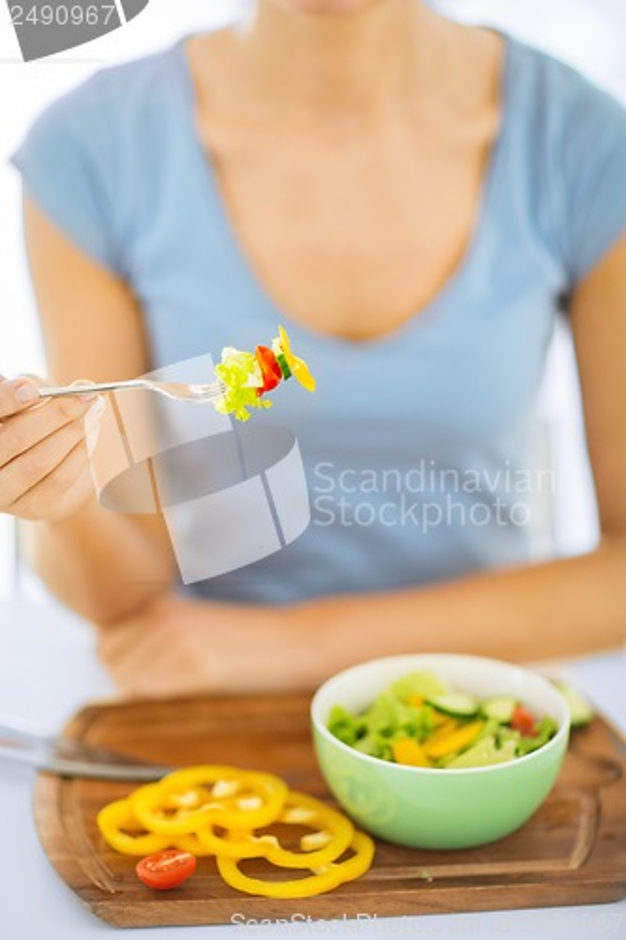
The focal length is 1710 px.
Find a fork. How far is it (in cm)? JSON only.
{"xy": [145, 386], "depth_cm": 97.6}
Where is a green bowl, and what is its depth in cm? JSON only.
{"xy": [438, 788], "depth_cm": 98.1}
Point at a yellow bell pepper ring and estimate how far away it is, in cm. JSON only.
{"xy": [309, 882], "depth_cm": 97.9}
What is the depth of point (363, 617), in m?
1.227
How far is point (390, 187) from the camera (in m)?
1.250
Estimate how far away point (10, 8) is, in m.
1.017
